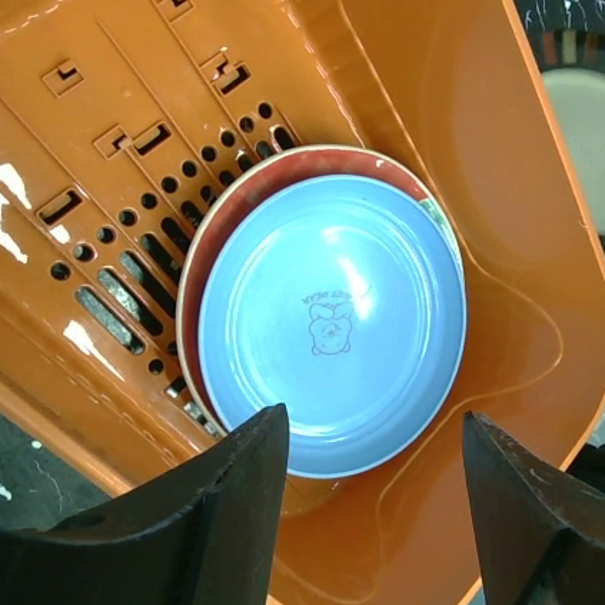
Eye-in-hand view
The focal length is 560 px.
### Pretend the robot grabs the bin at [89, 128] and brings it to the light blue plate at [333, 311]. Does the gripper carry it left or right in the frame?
right

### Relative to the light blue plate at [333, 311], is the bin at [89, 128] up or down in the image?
up

